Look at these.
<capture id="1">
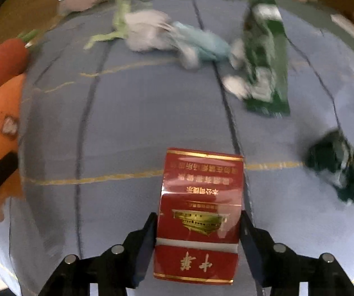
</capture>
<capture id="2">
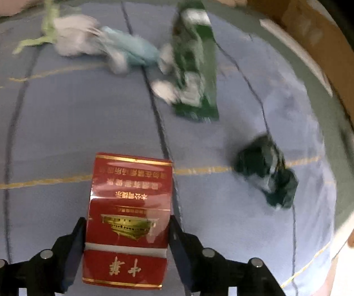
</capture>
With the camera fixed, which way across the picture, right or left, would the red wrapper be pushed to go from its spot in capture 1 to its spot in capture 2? left
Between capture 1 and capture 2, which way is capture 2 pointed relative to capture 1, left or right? right
